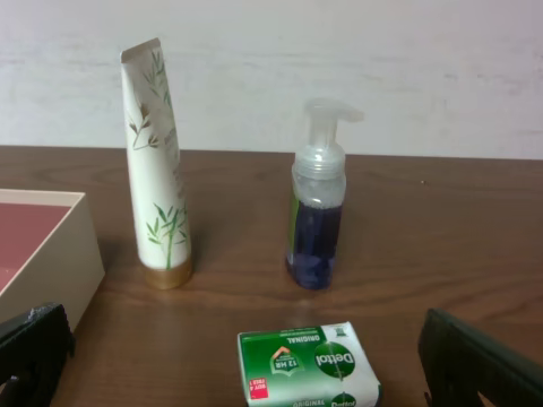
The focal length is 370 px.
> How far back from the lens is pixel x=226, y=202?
Roughly 47 cm.
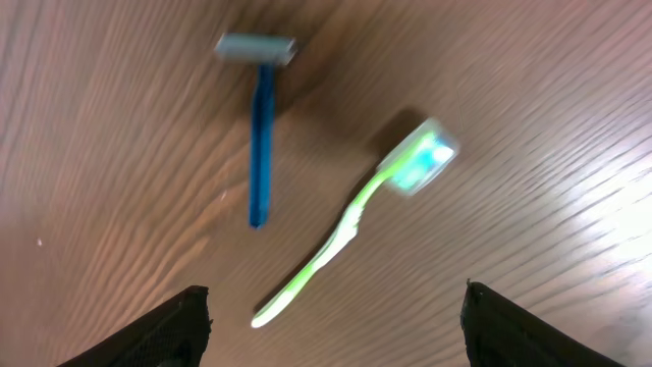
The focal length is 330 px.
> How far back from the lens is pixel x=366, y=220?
Roughly 19 cm.
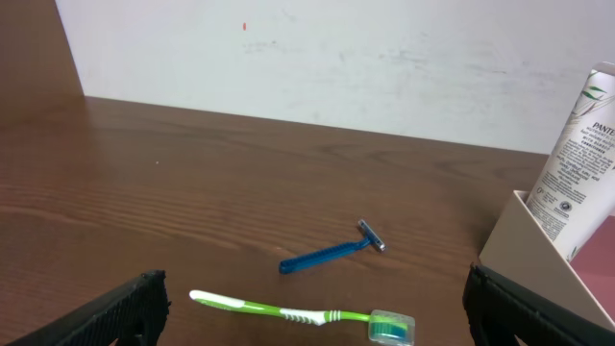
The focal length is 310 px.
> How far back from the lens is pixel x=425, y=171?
Roughly 50 cm.
